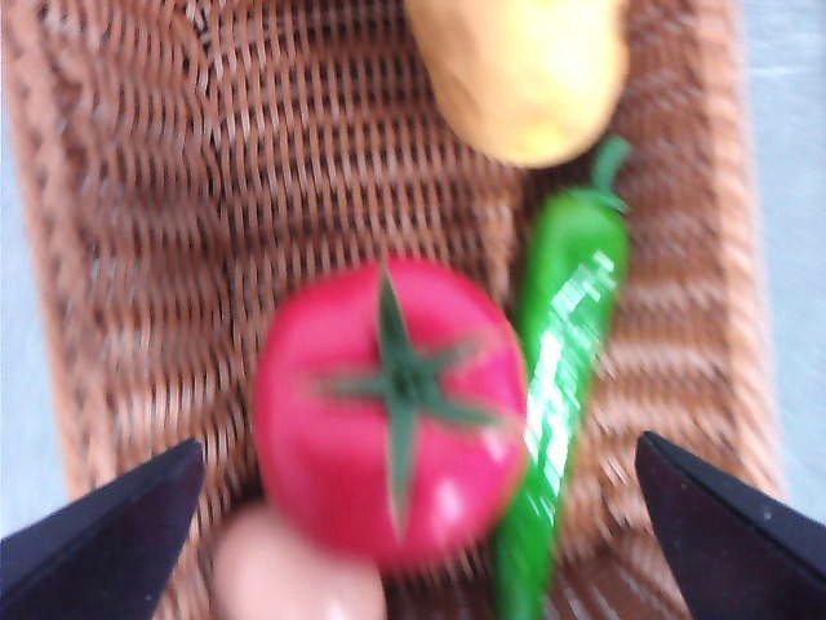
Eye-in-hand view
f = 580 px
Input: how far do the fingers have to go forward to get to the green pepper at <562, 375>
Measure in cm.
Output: 6.9
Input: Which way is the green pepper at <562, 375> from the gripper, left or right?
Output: right
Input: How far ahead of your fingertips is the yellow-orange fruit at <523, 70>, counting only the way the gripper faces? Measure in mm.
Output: 75
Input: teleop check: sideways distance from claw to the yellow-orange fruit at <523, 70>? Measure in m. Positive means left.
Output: -0.028
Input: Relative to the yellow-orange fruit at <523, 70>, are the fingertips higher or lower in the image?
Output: lower
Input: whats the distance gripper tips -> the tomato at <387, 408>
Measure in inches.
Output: 0.9
